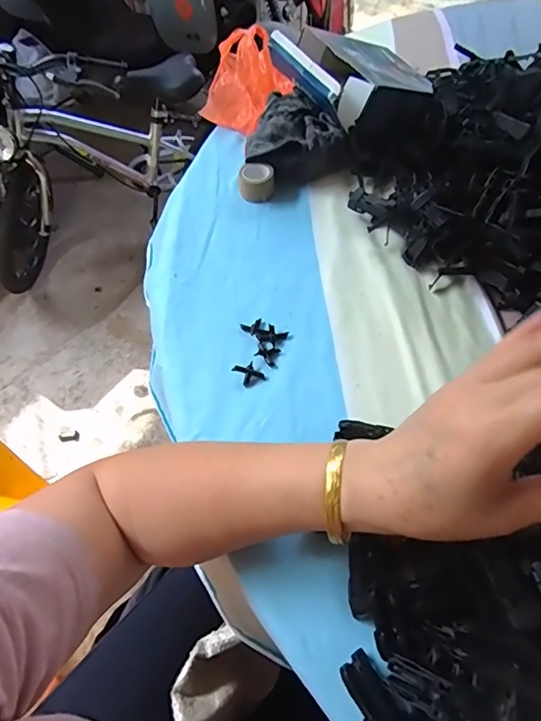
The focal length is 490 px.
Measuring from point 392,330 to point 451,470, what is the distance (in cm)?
22.8

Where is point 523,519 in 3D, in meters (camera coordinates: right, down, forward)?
(0.111, 0.070, 0.216)

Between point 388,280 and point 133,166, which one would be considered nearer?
point 388,280

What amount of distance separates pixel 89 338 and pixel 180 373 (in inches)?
49.16

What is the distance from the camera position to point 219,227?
0.515m

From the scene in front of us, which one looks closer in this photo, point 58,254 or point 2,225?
point 2,225

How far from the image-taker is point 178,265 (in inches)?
19.09

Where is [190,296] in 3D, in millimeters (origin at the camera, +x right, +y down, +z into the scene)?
(-76, -61, 465)

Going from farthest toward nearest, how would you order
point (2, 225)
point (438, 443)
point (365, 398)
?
1. point (2, 225)
2. point (365, 398)
3. point (438, 443)

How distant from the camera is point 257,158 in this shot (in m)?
0.530

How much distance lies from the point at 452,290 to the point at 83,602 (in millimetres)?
382

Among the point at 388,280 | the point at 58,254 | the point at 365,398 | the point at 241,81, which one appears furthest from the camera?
the point at 58,254

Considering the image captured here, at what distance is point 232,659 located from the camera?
1.700 feet

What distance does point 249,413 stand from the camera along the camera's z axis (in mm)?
391

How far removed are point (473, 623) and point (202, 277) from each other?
13.96 inches

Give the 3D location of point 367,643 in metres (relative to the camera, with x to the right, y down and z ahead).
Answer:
(0.059, 0.171, 0.295)

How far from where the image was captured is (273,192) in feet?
1.762

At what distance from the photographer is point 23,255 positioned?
1669 millimetres

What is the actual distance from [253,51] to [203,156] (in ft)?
0.538

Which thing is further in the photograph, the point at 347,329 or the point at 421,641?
the point at 347,329

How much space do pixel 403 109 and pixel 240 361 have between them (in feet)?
1.070

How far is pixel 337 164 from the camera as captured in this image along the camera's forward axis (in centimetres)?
55.3

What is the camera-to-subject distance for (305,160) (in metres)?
0.524
